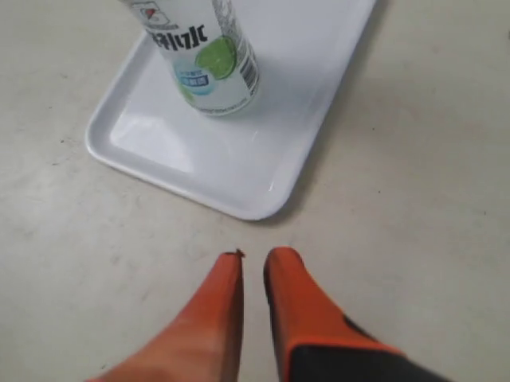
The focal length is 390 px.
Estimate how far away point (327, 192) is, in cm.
31.8
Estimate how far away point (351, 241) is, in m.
0.299
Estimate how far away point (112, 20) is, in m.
0.425
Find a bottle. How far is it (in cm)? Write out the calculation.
Pixel: (197, 35)
Endpoints: (167, 62), (235, 18)
Size in pixels = √((235 - 167)² + (62 - 18)²) = 81 px
Physical size ≈ 5.9 cm
Distance from the camera = focal length · physical size / size in pixels = 390 · 5.9 / 81 = 28.4 cm
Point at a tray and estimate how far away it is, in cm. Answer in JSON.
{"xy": [236, 163], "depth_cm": 33.7}
